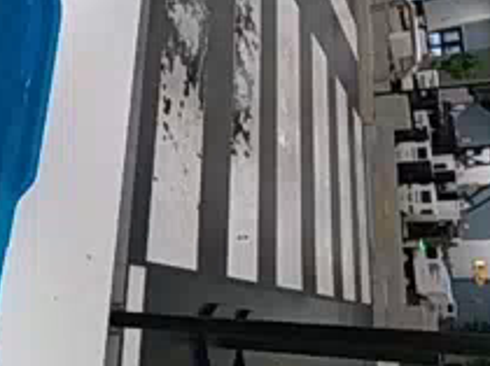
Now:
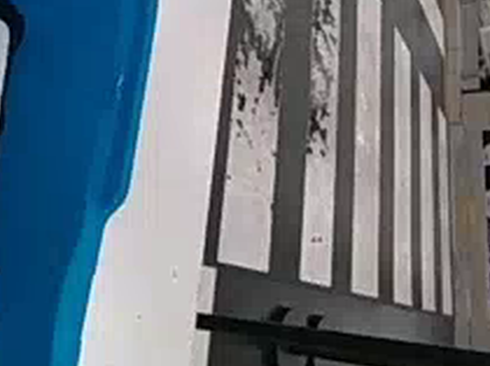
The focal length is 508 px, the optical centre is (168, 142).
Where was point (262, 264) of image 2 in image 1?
[190, 262]
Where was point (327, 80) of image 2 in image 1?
[249, 84]
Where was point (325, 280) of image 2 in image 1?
[251, 276]
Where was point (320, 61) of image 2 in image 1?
[242, 66]
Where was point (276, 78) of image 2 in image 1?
[200, 82]
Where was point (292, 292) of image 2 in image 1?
[220, 288]
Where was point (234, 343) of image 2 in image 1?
[165, 340]
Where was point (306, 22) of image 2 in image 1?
[228, 28]
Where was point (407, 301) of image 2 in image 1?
[329, 292]
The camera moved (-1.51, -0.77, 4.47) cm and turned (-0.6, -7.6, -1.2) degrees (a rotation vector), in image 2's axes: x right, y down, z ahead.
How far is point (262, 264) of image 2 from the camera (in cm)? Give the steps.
Match in image 1: (190, 262)
Lens distortion: small
Without the rotation = (190, 262) rotated by (0.6, 7.6, 1.2) degrees = (256, 259)
Parallax in x = 256 − 262 = -6 px, too small to triangulate
Depth ≈ 201.5 cm
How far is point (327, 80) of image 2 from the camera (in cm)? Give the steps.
Match in image 1: (249, 84)
Lens distortion: small
Without the rotation = (249, 84) rotated by (0.6, 7.6, 1.2) degrees = (321, 79)
Parallax in x = 321 − 327 = -6 px, too small to triangulate
Depth ≈ 275.8 cm
